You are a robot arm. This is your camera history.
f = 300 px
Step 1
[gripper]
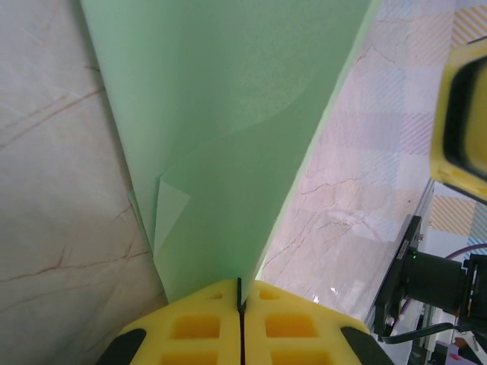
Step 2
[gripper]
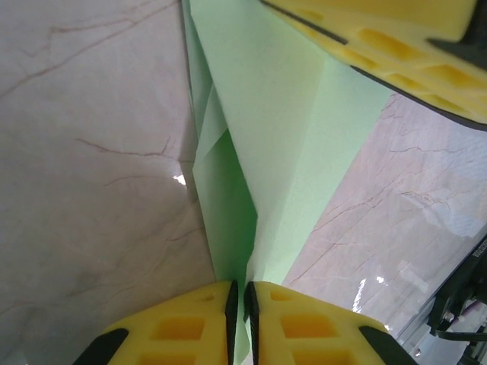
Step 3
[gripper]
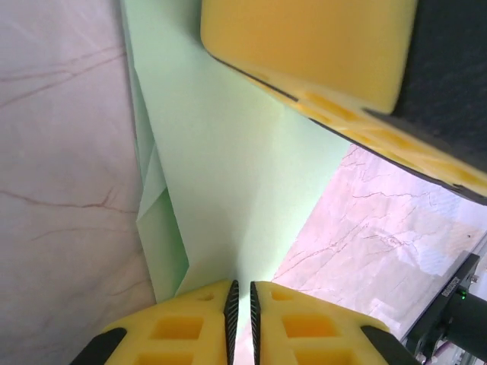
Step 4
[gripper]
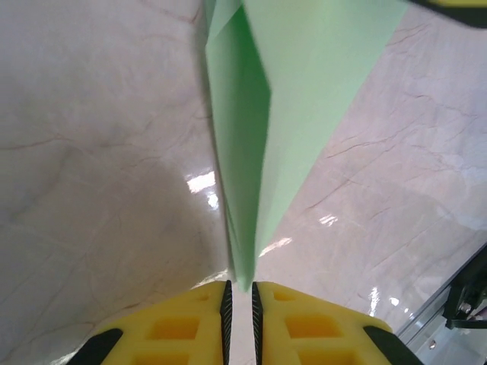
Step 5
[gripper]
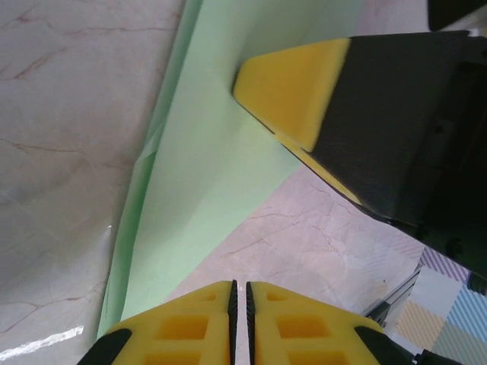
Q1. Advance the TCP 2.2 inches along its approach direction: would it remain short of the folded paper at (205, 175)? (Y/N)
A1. N

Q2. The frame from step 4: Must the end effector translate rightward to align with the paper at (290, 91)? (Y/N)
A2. Y

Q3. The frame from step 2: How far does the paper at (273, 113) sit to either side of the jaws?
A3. Right 0.3 inches

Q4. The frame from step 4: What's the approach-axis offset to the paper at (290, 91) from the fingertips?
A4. 1.2 inches

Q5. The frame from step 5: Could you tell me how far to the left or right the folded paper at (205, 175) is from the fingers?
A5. Left 0.6 inches

